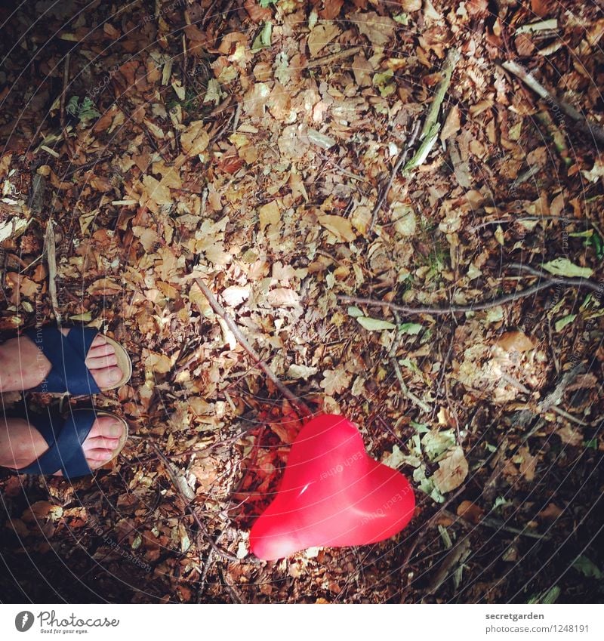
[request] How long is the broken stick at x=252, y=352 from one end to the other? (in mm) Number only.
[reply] 272
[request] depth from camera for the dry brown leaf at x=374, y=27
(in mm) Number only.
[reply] 1082
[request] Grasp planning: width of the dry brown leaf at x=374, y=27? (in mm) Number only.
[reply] 41
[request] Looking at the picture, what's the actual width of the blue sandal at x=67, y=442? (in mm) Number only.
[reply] 112
